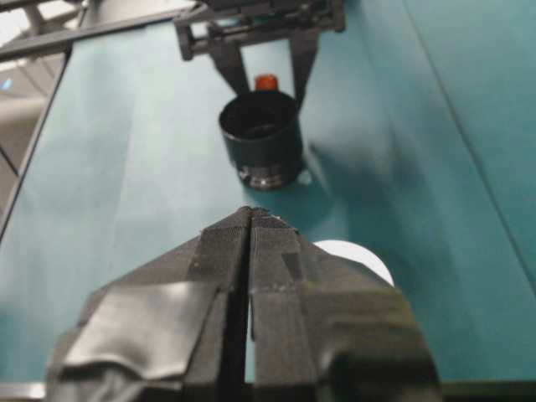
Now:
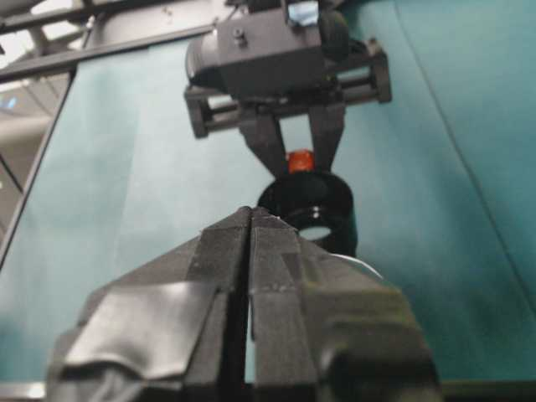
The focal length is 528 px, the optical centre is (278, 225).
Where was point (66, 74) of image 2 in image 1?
[61, 54]
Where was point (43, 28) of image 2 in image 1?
[39, 6]
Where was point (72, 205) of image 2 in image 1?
[68, 188]
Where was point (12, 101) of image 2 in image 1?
[7, 82]
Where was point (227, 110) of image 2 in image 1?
moved
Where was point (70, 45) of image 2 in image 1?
[66, 24]
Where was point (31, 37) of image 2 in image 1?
[26, 16]
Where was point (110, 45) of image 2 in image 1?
[105, 24]
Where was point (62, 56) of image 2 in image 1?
[57, 35]
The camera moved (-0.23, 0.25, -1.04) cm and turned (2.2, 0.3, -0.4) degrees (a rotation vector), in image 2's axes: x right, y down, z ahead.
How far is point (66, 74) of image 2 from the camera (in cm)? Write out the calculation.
In image 1: (61, 54)
Lens distortion: small
With the camera's turn undone = (61, 54) rotated by (-2.2, -0.3, 0.4) degrees = (61, 74)
Disparity in x = 61 − 66 = -5 px, too small to triangulate
Depth ≈ 77.9 cm
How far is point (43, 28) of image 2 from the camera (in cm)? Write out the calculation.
In image 1: (39, 6)
Lens distortion: small
With the camera's turn undone = (39, 6) rotated by (-2.2, -0.3, 0.4) degrees = (41, 27)
Disparity in x = 41 − 43 = -2 px, too small to triangulate
Depth ≈ 92.4 cm
